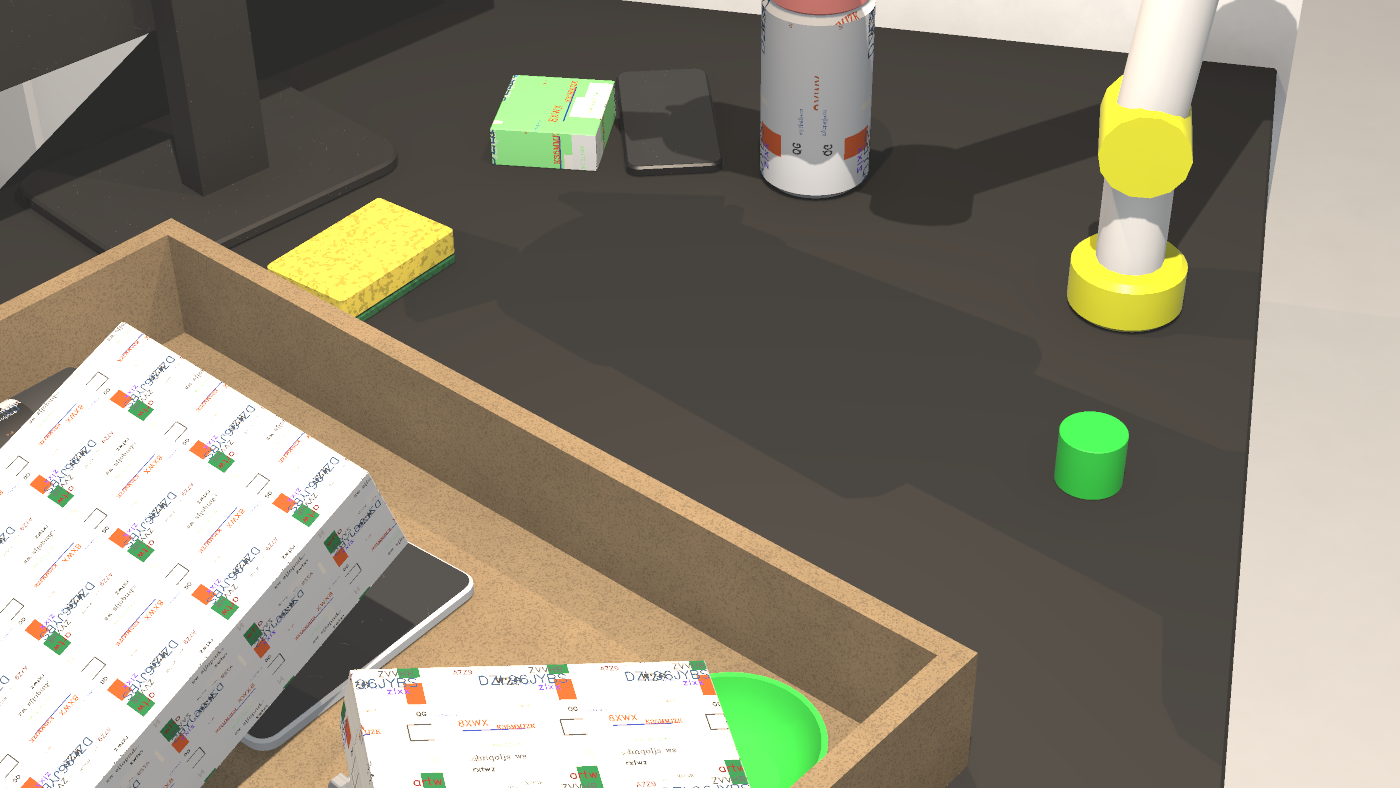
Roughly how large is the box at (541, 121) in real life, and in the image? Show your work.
Physical size ≈ 8.3 cm
Endpoints: (494, 119), (611, 126)
Size in pixels = √((611 - 494)² + (126 - 119)²) = 117 px
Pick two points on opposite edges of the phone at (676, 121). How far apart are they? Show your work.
Physical size ≈ 6.8 cm
Endpoints: (621, 127), (715, 117)
Size in pixels = √((715 - 621)² + (127 - 117)²) = 95 px
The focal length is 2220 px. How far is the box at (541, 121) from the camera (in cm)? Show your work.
Distance from the camera = focal length · physical size / size in pixels = 2220 · 8.3 / 117 = 157.5 cm
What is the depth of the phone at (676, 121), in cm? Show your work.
Distance from the camera = focal length · physical size / size in pixels = 2220 · 6.8 / 95 = 158.9 cm
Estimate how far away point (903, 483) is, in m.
1.264
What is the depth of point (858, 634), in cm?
107.3
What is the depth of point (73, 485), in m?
1.060
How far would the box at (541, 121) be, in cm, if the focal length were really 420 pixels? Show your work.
Distance from the camera = focal length · physical size / size in pixels = 420 · 8.3 / 117 = 29.8 cm
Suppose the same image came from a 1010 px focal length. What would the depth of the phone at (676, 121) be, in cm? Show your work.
Distance from the camera = focal length · physical size / size in pixels = 1010 · 6.8 / 95 = 72.3 cm
